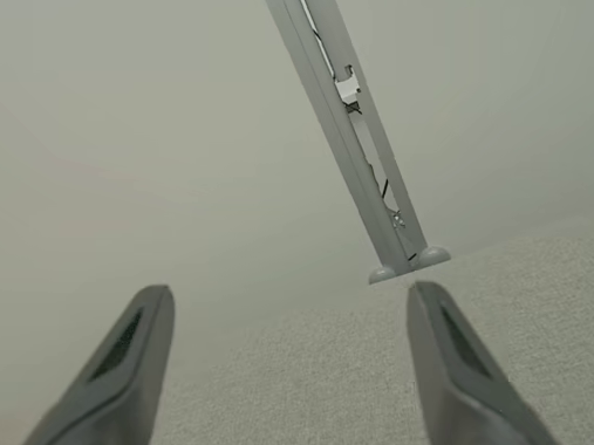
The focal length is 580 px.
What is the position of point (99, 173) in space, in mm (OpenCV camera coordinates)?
(-267, -65, 772)

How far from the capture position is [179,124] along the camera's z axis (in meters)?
0.74

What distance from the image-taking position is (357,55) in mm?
691

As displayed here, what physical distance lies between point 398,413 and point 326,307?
7.12 inches

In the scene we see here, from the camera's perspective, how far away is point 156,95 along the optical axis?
28.57 inches

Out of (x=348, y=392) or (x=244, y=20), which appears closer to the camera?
(x=348, y=392)

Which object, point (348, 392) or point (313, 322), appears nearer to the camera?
point (348, 392)

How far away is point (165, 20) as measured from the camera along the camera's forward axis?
691mm

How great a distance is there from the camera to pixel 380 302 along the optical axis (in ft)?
1.50

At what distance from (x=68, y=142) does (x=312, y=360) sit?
0.52 metres

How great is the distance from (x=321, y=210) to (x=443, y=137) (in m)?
0.18

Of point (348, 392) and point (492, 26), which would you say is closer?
point (348, 392)

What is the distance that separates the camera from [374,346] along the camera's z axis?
15.28 inches

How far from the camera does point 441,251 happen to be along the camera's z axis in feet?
2.52

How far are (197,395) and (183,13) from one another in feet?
1.52

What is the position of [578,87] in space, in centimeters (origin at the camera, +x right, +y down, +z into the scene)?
(32.0, -15.4, 67.2)

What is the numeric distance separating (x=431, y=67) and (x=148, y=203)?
0.40 meters

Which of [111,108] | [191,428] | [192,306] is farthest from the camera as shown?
[192,306]

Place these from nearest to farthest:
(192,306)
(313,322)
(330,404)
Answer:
(330,404)
(313,322)
(192,306)

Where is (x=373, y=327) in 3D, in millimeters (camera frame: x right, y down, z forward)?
(55, 76, 417)

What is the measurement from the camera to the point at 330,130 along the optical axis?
722mm

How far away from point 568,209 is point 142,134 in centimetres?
54.7

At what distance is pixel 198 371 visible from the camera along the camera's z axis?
461 millimetres
